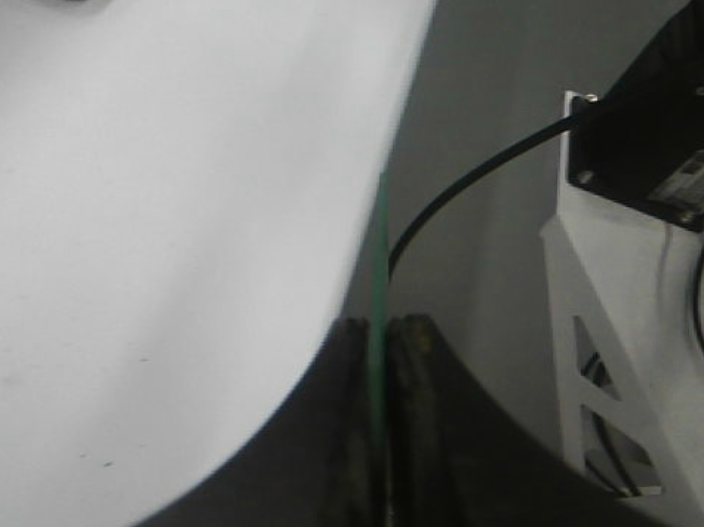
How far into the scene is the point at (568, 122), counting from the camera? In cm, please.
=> Around 37.7 cm.
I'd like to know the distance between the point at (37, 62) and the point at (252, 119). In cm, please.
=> Roughly 10.7 cm.
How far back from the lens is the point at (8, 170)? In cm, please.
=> 32.3 cm.
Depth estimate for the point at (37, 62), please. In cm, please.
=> It's 36.0 cm away.
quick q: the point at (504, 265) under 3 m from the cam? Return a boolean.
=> true
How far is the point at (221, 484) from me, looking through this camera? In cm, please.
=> I'd estimate 7.3 cm.
